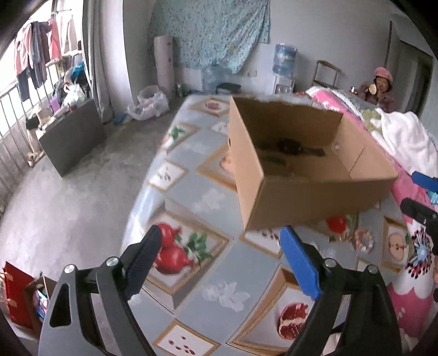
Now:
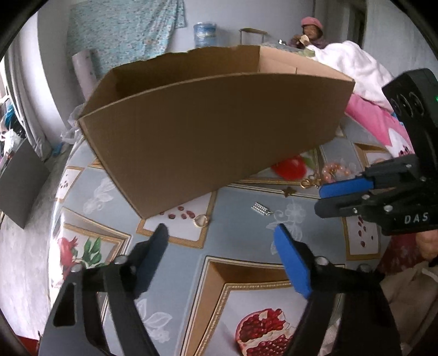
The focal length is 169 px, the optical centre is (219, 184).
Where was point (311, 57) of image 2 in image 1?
[377, 123]
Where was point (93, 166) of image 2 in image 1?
[199, 172]
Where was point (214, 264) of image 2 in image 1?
[282, 270]
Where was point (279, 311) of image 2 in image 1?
[306, 306]
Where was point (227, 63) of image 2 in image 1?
[316, 122]
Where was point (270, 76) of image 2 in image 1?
[351, 181]
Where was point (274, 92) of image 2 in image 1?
[349, 187]
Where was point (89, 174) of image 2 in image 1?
[197, 179]
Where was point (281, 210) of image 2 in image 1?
[324, 249]
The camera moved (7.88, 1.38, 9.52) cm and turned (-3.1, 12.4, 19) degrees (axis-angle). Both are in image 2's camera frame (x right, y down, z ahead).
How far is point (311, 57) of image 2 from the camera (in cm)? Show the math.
In image 1: (377, 123)
Lens distortion: too large to triangulate
Depth by eye ≈ 45.1 cm
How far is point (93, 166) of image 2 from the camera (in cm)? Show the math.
In image 1: (199, 172)
Lens distortion: too large to triangulate
Depth by eye ≈ 20.1 cm
